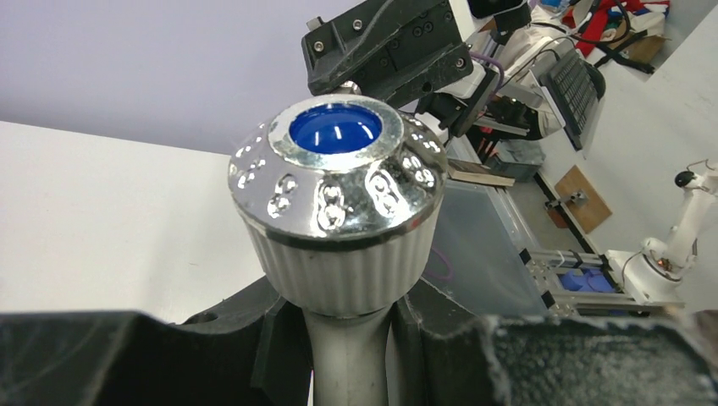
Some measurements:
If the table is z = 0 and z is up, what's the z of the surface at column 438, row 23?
around 19.1 in

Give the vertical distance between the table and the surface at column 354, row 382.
around 17.7 in

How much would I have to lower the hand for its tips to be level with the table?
around 17.2 in

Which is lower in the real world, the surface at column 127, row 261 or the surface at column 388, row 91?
the surface at column 127, row 261

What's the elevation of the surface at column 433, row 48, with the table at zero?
around 18.5 in

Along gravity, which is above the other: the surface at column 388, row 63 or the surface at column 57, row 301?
the surface at column 388, row 63

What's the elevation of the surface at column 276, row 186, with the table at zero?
around 19.8 in

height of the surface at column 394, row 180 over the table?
around 20.1 in

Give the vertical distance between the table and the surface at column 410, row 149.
around 20.2 in

